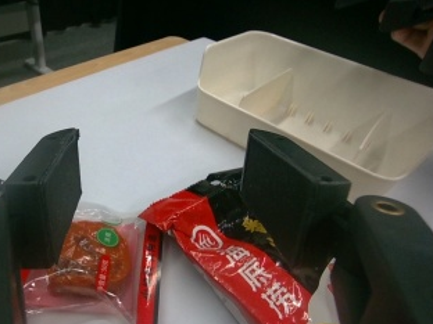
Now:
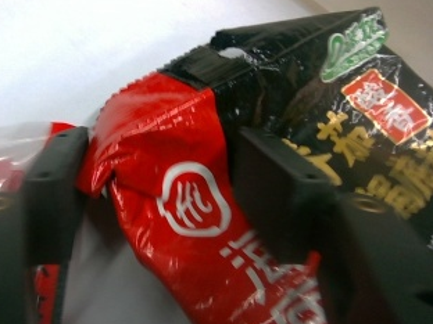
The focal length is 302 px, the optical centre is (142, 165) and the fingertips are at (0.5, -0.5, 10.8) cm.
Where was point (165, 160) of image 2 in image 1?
[192, 223]
